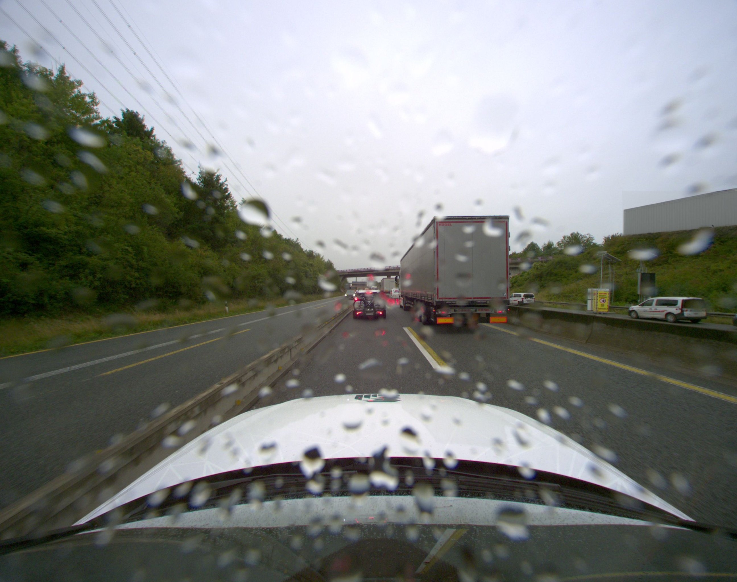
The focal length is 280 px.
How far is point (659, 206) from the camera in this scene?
71.3 m

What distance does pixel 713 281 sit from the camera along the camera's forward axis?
23.4m

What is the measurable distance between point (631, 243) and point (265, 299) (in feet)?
170

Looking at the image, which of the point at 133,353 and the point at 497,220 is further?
the point at 497,220

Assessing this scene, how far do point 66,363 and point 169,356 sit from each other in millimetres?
1981

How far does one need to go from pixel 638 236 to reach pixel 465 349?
49356mm

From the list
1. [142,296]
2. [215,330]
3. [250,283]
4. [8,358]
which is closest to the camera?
[8,358]

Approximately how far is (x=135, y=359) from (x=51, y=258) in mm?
8979

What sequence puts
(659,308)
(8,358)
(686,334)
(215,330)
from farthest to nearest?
(659,308)
(215,330)
(8,358)
(686,334)

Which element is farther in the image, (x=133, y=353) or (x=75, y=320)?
(x=75, y=320)

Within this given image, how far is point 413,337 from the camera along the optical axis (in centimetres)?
881

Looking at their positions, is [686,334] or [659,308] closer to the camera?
[686,334]

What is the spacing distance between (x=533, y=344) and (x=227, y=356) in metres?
7.80

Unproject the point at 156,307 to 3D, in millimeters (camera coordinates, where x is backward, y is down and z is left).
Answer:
(-15571, 1005, 12258)

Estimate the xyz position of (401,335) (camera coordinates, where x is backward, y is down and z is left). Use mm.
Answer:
(-9279, 1526, -930)

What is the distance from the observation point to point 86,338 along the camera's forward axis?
354 inches

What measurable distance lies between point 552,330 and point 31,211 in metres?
19.6

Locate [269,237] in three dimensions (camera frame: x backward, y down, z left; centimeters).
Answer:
(-4877, -913, 1848)

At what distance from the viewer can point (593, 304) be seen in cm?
2780

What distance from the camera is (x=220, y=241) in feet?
96.6

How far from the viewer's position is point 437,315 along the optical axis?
9.28 metres

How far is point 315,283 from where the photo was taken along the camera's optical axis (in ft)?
191

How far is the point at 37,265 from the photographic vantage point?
10.1m
